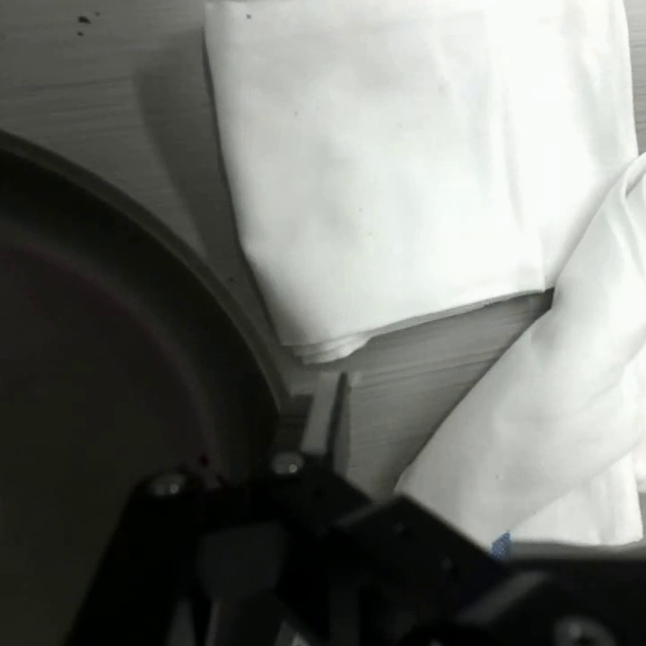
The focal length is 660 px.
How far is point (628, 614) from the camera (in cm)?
8.4
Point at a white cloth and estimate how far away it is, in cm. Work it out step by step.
Location: (427, 115)
Endpoints: (231, 183), (636, 150)
Size in the image = √((636 - 231)² + (183 - 150)²) = 406 px
True size ≈ 19.5 cm
Distance = focal length × true size / size in the image = 660 × 19.5 / 406 = 31.7 cm
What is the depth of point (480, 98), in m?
0.30
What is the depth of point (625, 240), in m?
0.32
